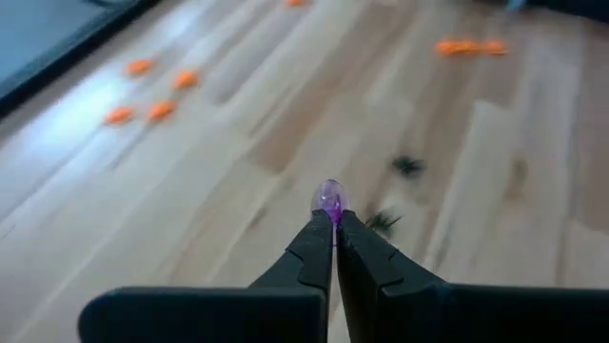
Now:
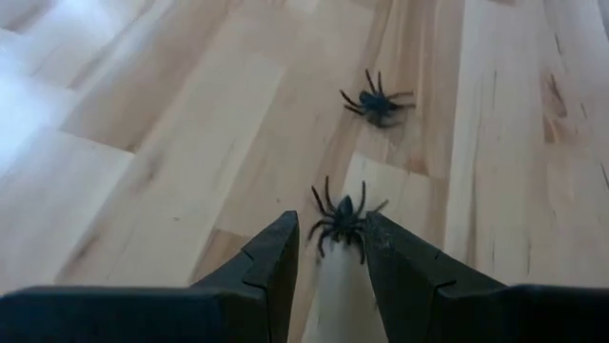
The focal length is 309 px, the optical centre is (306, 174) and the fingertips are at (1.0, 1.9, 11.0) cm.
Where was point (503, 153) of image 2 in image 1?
[475, 202]
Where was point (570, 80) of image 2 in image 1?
[534, 164]
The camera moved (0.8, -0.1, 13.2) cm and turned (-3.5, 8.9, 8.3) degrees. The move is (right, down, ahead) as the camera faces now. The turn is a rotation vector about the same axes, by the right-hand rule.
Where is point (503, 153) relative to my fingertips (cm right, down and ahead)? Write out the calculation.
In image 1: (475, 202)
Lens distortion: small
With the camera's turn undone = (475, 202) rotated by (3.5, -8.9, -8.3) degrees = (418, 162)
Disparity in x = 418 − 503 = -85 px
Pixels from centre = 418 − 306 = 112 px
Depth = (focal length × move right − pixels from centre × move ahead) / disparity = (309 × 0.8 − 112 × 13.2) / (-85) = (247.2 − 1478.4) / (-85) = -1231.2 / (-85) = 14.5 cm
Right of the camera ≈ 9.4 cm
Down from the camera ≈ -1.0 cm
From the fingertips = (right, down, depth) − fingertips = (9.4, -1.0, 14.5) − (1.0, 1.9, 11.0) = (8.4, -2.9, 3.5) cm
If I closed now, would that point be between the fingertips? no
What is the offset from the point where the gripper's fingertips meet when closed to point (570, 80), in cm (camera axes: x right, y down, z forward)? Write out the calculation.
In image 1: (534, 164)
Lens distortion: small
With the camera's turn undone = (534, 164) rotated by (3.5, -8.9, -8.3) degrees = (464, 120)
Disparity in x = 464 − 570 = -106 px
Pixels from centre = 464 − 306 = 158 px
Depth = (focal length × move right − pixels from centre × move ahead) / disparity = (309 × 0.8 − 158 × 13.2) / (-106) = (247.2 − 2085.6) / (-106) = -1838.4 / (-106) = 17.3 cm
Right of the camera ≈ 15.0 cm
Down from the camera ≈ -5.3 cm
From the fingertips = (right, down, depth) − fingertips = (15.0, -5.3, 17.3) − (1.0, 1.9, 11.0) = (14.0, -7.2, 6.3) cm
If I closed now, would that point be between the fingertips? no
